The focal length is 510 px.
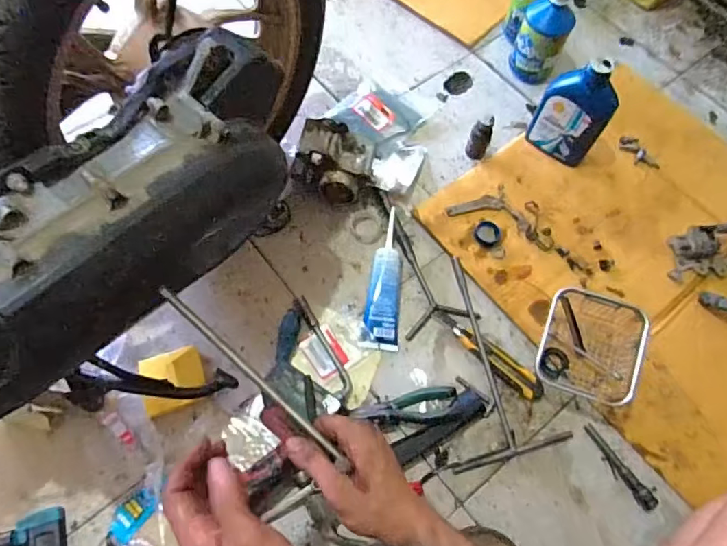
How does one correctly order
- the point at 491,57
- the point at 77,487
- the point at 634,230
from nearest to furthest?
the point at 77,487 < the point at 634,230 < the point at 491,57

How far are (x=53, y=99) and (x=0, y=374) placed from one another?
0.268 meters

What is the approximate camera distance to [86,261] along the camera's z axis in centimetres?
44.7

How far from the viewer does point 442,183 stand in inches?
36.54

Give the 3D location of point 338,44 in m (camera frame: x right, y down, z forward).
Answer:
(-0.053, -0.481, 1.065)

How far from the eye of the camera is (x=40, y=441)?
72.6cm

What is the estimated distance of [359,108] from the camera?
0.953 m

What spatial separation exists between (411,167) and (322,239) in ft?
0.696

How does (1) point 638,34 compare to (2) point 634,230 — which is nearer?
(2) point 634,230

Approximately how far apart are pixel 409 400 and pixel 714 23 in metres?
1.136

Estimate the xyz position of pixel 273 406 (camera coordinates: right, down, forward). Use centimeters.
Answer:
(-11.9, 17.8, 67.3)

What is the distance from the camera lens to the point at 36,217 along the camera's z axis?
0.449 m

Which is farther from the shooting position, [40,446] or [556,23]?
[556,23]

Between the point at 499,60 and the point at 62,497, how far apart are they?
1100 mm

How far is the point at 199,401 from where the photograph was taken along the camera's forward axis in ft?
2.439

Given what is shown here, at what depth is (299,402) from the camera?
653 mm

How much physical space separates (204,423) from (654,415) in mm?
669

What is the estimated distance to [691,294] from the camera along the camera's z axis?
2.723 ft

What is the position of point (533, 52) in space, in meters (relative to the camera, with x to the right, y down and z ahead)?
(0.324, -0.421, 0.964)

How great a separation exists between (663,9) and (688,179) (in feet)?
1.522

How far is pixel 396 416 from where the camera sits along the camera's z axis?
728mm

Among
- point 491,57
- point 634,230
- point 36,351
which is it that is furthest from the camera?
point 491,57

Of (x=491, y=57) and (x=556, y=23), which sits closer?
(x=556, y=23)
